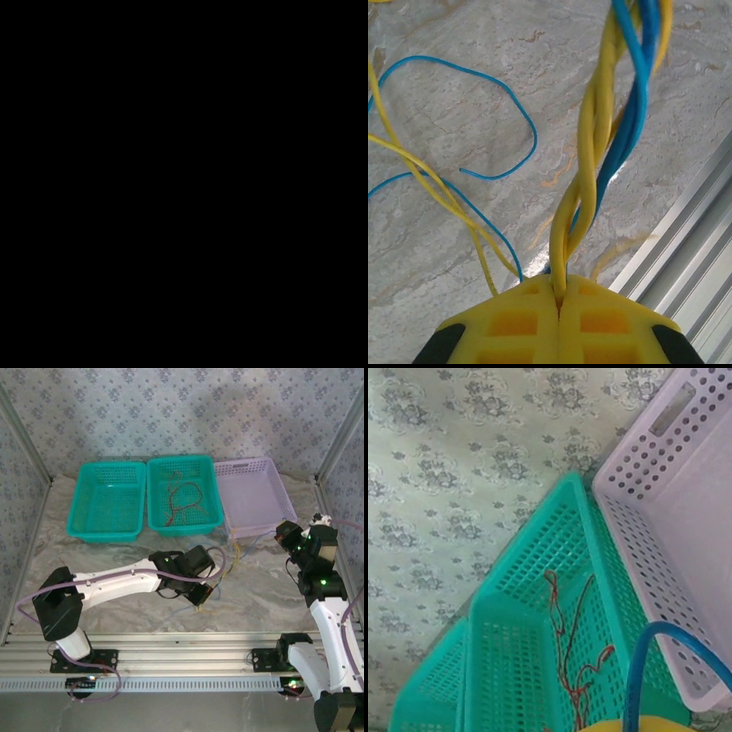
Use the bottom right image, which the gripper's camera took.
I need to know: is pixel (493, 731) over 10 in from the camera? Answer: Yep.
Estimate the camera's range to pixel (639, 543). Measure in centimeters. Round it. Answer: 48 cm.
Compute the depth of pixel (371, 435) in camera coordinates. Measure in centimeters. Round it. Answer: 56 cm.
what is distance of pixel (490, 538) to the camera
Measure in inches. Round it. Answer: 26 in.
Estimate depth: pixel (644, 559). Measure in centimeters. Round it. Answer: 46 cm.
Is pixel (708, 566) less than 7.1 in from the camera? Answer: Nope.
